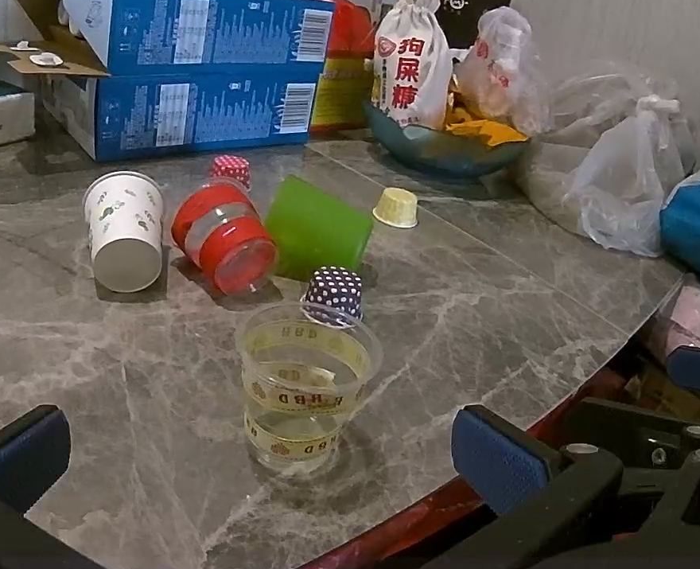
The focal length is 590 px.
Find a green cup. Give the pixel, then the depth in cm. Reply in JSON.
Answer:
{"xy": [317, 228], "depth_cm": 48.2}

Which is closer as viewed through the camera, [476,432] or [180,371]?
[476,432]

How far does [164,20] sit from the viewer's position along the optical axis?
0.582m

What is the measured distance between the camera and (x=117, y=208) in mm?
424

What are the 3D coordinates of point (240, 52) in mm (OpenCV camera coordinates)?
(-127, -283, 675)

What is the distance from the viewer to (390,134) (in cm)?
76.9

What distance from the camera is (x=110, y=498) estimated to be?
27.6cm

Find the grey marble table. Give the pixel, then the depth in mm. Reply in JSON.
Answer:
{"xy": [69, 348], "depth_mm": 366}

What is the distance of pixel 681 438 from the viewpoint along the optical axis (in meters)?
0.149

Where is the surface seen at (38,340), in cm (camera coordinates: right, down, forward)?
(-21.0, 3.9, 36.2)

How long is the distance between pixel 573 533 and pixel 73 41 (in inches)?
30.36

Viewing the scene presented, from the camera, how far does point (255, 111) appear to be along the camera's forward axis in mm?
738

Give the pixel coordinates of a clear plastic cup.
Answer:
[305,387]

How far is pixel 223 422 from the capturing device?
34.5cm

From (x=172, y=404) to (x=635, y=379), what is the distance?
2.147 ft

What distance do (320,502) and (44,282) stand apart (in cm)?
27.7

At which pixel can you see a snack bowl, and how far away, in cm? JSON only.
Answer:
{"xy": [447, 145], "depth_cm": 73.9}

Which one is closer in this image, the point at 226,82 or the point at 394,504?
the point at 394,504

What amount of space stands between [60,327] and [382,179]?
0.475m

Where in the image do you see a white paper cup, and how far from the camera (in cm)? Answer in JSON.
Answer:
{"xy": [122, 228], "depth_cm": 40.8}

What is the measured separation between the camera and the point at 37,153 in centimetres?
62.6

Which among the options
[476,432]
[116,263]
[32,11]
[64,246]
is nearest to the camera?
[476,432]
